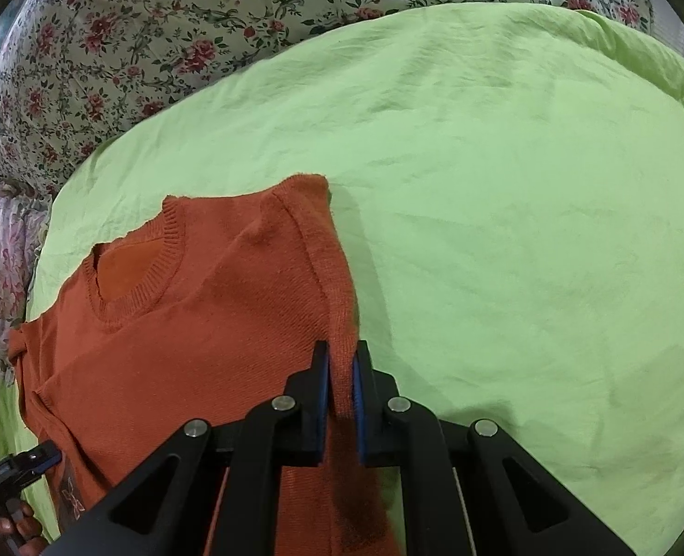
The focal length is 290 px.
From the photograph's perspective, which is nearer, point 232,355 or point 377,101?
point 232,355

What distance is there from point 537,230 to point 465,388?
7.9 centimetres

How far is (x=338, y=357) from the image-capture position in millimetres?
110

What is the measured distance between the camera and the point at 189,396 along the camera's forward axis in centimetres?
13.2

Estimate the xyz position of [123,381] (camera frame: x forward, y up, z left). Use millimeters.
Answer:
(150, -76, 158)

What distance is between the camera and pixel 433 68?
6.18 inches

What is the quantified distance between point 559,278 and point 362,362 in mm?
94

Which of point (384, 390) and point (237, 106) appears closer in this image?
point (384, 390)

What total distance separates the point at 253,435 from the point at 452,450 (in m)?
0.054

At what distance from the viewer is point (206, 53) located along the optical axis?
196 millimetres

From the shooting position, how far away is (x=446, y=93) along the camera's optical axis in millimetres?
153

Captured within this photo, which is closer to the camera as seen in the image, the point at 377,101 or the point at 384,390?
the point at 384,390

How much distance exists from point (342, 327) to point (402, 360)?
29 mm

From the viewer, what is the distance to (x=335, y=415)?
0.103 m

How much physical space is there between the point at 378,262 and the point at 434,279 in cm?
2.8

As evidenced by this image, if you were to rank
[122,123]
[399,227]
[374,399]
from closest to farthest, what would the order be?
[374,399]
[399,227]
[122,123]

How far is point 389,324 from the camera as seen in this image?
120mm

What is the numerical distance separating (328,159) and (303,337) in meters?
0.110

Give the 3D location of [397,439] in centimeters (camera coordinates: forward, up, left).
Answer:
(6.8, -4.5, -1.6)

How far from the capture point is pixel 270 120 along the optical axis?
0.642 ft

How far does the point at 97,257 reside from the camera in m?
0.217

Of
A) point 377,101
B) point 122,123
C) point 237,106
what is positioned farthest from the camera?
point 122,123

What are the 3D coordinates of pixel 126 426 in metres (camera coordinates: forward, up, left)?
(0.139, -0.109, 0.155)
